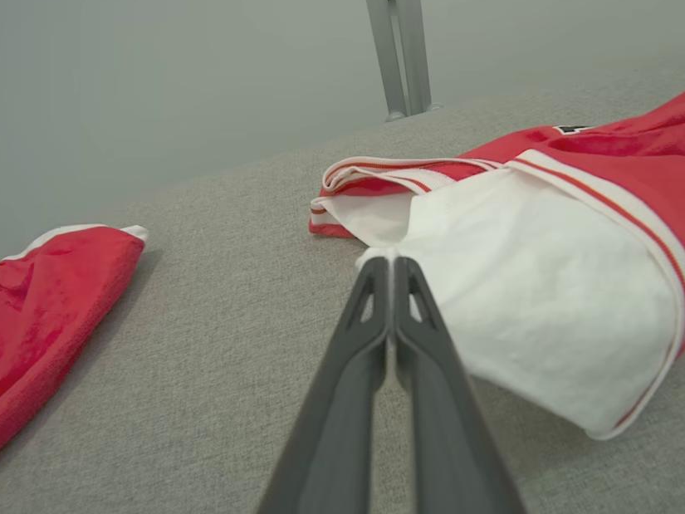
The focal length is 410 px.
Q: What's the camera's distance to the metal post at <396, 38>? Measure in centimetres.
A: The camera is 63.7 centimetres from the metal post at <396, 38>.
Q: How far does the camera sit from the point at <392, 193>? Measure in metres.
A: 0.246 metres or so.
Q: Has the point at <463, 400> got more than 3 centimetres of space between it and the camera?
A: yes
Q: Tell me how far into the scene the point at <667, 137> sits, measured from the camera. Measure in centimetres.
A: Somewhere near 17.5 centimetres.
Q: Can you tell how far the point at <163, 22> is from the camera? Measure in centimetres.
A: Approximately 58.0 centimetres.
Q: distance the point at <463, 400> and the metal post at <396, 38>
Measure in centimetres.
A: About 68.6 centimetres apart.
